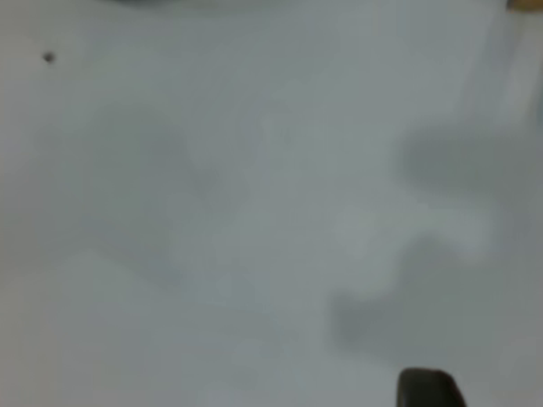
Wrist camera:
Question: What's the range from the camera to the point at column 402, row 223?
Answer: 0.36m

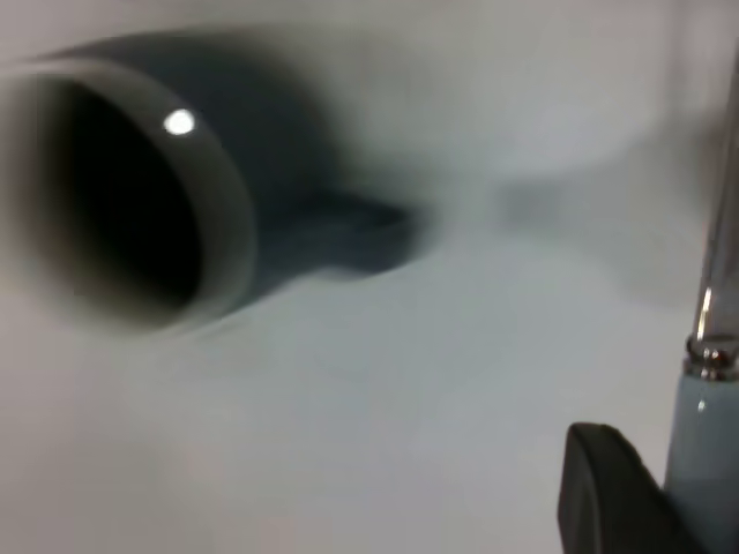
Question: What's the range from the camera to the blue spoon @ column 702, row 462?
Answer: 0.11m

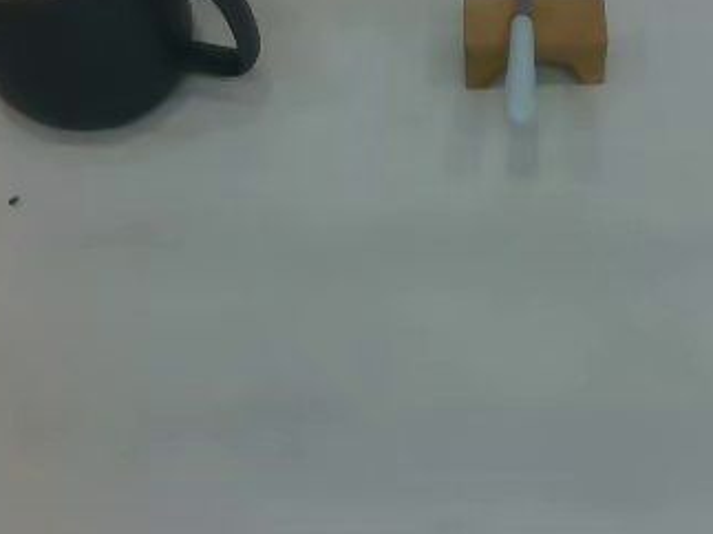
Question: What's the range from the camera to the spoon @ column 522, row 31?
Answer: 0.55m

